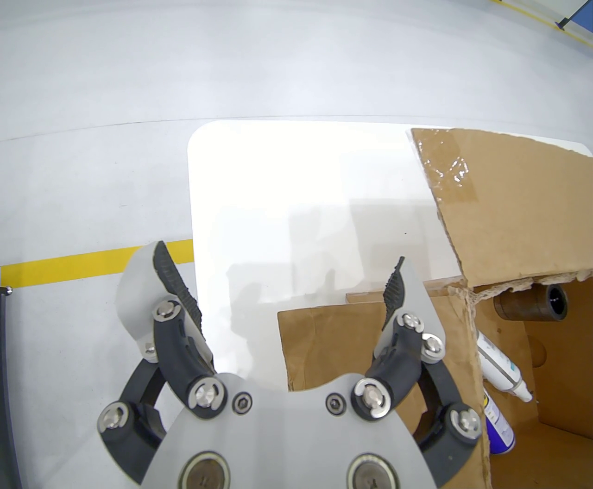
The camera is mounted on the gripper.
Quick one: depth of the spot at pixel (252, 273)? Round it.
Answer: 0.26 m.
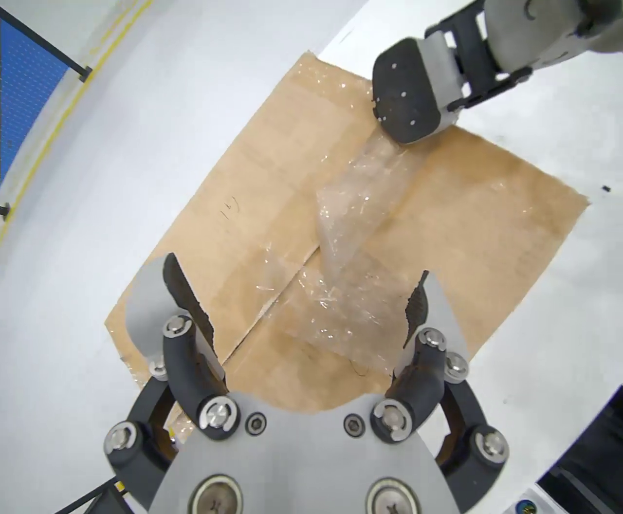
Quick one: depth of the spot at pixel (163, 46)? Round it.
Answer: 1.50 m.
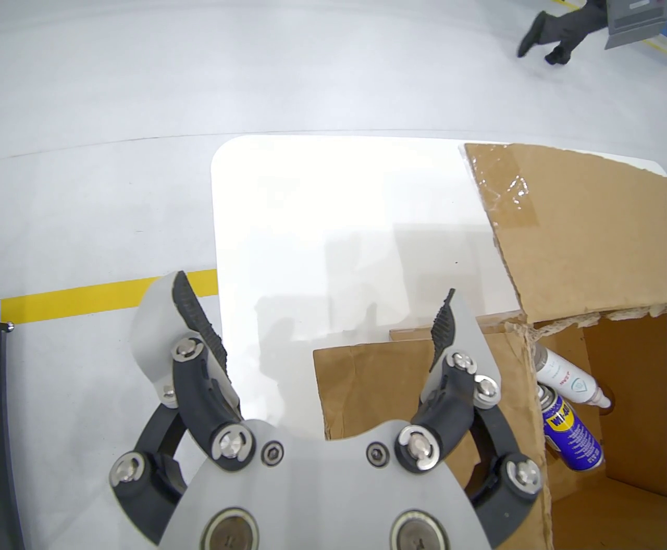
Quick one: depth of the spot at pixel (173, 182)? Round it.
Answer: 0.93 m.
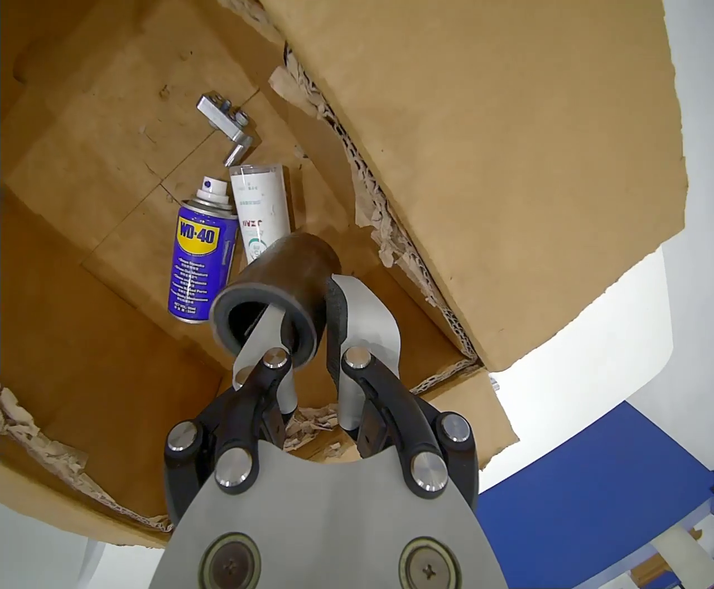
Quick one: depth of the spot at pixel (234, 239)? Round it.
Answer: 0.21 m.
